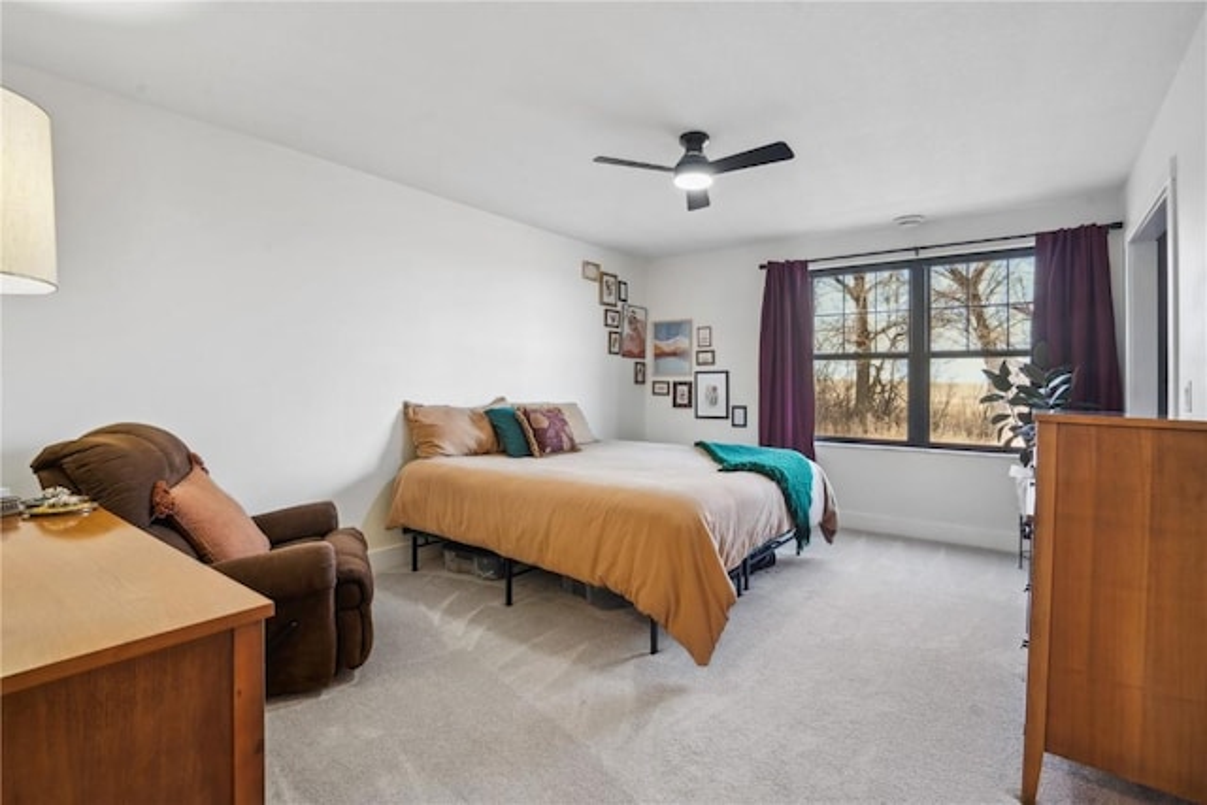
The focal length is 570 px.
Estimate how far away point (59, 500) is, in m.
1.596
